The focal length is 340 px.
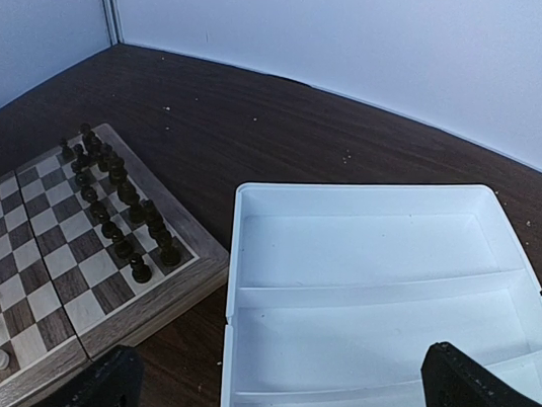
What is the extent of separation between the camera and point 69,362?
0.680 ft

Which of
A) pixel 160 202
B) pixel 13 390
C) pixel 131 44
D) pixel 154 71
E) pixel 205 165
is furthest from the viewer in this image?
pixel 131 44

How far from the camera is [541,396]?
7.75 inches

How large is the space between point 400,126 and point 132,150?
37.8 cm

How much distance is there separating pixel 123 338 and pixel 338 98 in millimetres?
454

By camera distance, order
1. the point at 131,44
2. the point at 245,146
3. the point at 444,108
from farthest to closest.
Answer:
the point at 131,44, the point at 444,108, the point at 245,146

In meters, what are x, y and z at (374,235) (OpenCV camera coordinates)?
(0.101, 0.032, 0.326)

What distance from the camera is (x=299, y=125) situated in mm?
463

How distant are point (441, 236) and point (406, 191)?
60 mm

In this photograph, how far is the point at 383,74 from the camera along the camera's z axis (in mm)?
488

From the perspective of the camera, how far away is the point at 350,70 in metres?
0.52

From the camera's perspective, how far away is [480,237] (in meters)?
0.32

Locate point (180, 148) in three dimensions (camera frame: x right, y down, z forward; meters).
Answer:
(-0.115, -0.070, 0.425)

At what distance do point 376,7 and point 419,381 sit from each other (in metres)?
0.47

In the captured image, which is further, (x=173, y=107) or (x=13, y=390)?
(x=173, y=107)

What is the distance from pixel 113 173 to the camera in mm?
303

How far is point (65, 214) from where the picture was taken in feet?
1.01

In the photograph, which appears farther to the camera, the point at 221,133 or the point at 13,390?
the point at 221,133

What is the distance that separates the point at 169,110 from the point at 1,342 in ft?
1.27

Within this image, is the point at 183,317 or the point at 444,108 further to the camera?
the point at 444,108

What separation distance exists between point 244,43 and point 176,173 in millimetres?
332

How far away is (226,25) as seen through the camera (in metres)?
0.58

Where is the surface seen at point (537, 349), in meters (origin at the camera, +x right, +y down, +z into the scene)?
(0.232, 0.132, 0.219)
